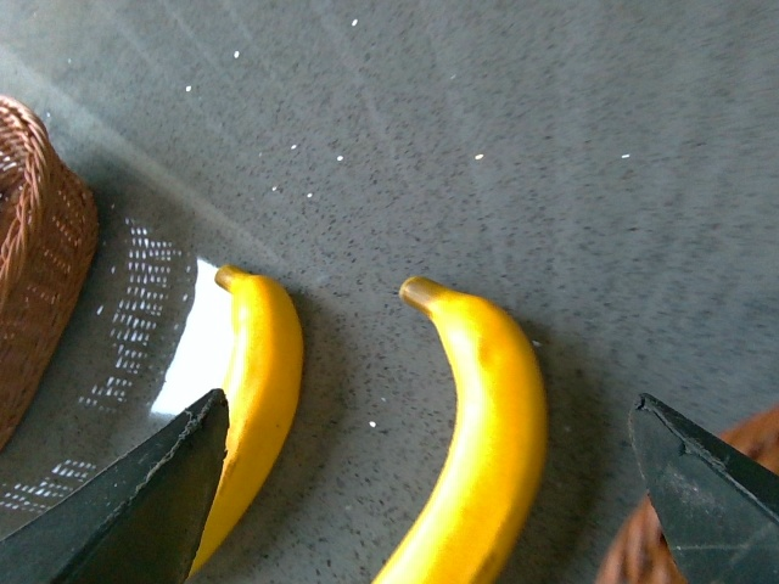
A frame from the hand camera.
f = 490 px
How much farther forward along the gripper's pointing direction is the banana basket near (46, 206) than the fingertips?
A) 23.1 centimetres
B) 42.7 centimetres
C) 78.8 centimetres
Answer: A
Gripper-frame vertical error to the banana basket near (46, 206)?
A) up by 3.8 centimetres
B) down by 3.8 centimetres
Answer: B
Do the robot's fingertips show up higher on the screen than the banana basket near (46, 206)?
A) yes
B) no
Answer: B
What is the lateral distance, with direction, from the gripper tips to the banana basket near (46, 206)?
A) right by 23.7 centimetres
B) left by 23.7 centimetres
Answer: B
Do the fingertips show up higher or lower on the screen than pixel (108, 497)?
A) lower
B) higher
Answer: B
